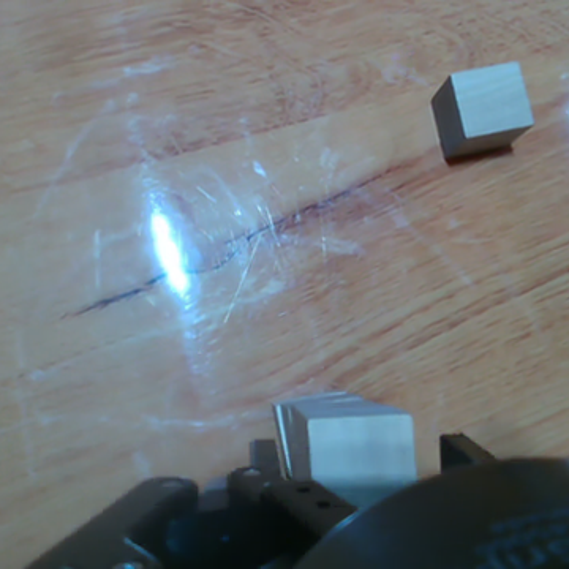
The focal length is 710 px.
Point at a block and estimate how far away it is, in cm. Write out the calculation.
Position in the image: (484, 117)
Opposite edges: (434, 119), (529, 100)
Apparent span = √((529 - 434)² + (119 - 100)²) = 97 px
True span ≈ 4.1 cm
Distance from the camera = focal length × true span / apparent span = 710 × 4.1 / 97 = 30.0 cm
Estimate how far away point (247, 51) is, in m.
0.336
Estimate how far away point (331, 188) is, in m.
0.331
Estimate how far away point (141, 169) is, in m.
0.328
